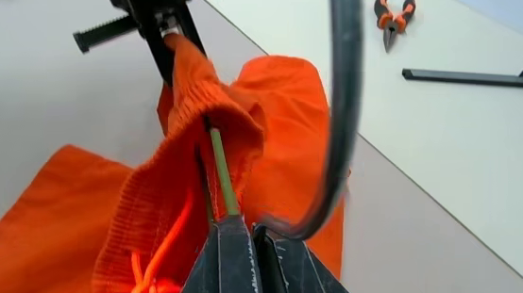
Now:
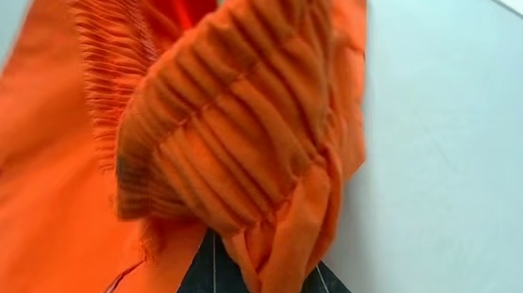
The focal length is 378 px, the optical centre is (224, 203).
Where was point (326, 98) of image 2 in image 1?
moved
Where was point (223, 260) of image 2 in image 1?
moved
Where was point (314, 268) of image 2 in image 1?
on the gripper
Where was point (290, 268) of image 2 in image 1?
moved
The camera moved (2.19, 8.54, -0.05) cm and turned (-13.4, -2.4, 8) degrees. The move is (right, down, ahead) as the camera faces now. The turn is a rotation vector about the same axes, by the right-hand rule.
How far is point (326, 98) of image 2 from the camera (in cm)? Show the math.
Same point in image 1: it moved, so can't triangulate
Depth by eye ≈ 6.4 cm
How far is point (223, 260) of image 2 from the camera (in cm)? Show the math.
Same point in image 1: it moved, so can't triangulate
Depth by eye ≈ 6.8 cm
